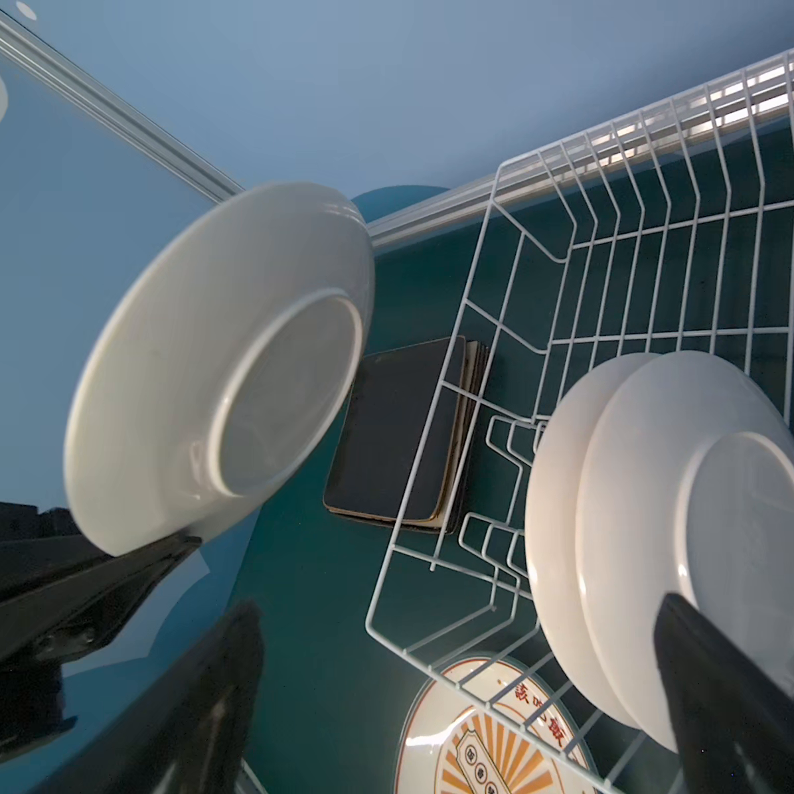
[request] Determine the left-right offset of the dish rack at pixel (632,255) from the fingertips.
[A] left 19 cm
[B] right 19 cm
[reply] B
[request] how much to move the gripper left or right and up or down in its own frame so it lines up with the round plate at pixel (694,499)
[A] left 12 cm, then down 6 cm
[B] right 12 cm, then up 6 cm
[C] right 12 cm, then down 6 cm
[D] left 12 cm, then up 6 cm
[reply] C
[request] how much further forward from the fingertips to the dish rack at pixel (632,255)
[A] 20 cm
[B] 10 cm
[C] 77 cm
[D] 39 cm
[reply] D
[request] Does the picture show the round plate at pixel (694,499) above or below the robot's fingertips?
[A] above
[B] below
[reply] A
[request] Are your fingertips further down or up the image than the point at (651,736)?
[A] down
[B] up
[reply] B
